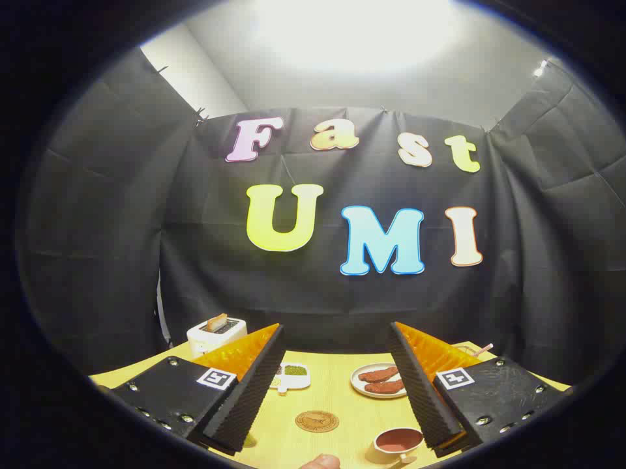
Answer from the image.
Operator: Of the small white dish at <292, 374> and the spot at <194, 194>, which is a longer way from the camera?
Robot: The spot at <194, 194>
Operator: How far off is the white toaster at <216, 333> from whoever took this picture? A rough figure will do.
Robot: Approximately 47 centimeters
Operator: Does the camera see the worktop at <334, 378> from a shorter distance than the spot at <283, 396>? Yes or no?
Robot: No
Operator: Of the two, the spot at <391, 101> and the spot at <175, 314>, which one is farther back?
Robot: The spot at <391, 101>
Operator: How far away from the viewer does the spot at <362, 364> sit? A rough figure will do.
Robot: Approximately 54 centimeters
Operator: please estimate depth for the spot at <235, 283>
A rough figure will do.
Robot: Approximately 78 centimeters
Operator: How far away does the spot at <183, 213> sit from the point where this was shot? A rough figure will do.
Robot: Approximately 86 centimeters
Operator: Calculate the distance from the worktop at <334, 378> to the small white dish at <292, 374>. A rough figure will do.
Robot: Approximately 12 centimeters
